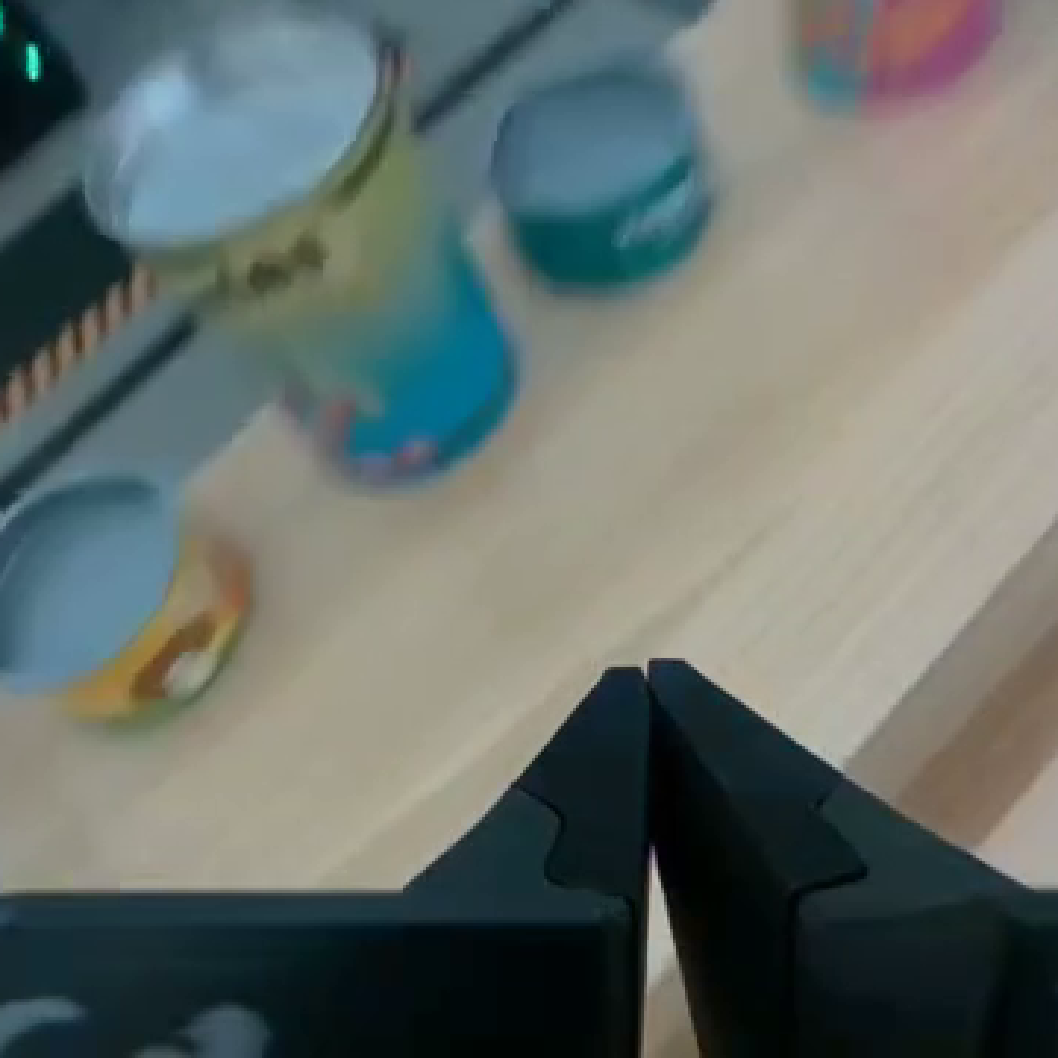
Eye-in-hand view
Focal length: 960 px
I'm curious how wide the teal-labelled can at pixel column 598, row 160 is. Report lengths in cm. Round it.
Looks like 5 centimetres.
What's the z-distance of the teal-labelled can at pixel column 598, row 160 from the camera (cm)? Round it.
Close to 26 centimetres.
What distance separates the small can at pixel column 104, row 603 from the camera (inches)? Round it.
I'd estimate 9 inches.
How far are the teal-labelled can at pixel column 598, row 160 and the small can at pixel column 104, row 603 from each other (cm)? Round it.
Approximately 17 centimetres.
